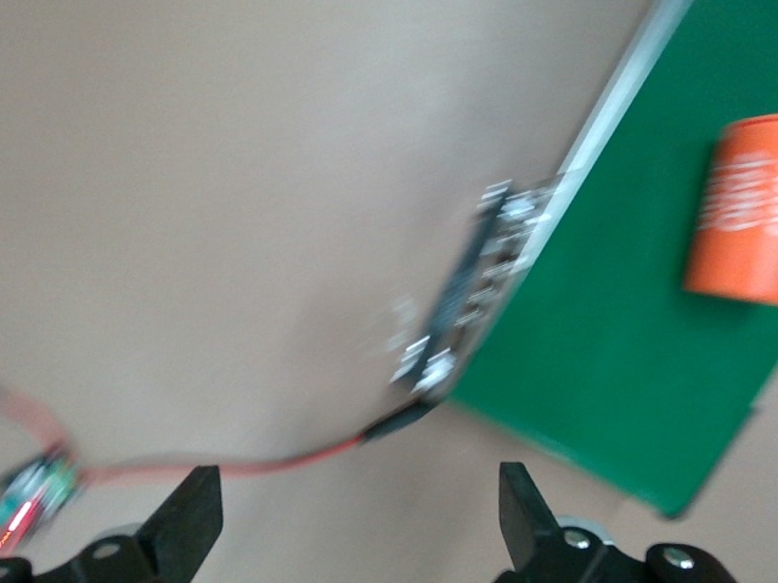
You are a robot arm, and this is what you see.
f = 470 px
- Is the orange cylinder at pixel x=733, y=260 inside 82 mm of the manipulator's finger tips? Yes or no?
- No
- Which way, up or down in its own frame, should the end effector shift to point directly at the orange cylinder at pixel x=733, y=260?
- Up
